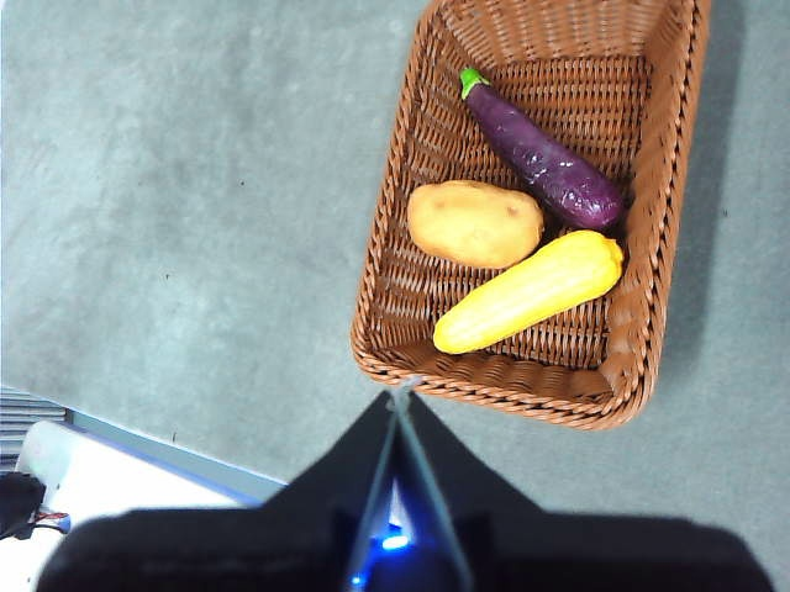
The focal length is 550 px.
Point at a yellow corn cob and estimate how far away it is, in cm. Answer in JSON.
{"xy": [577, 268], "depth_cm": 33.7}
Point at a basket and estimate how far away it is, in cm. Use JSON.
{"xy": [605, 73], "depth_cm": 40.1}
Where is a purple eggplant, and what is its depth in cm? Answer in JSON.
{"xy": [572, 188], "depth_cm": 34.8}
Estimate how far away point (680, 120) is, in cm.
32.4
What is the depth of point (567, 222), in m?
0.359
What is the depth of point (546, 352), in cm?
38.5
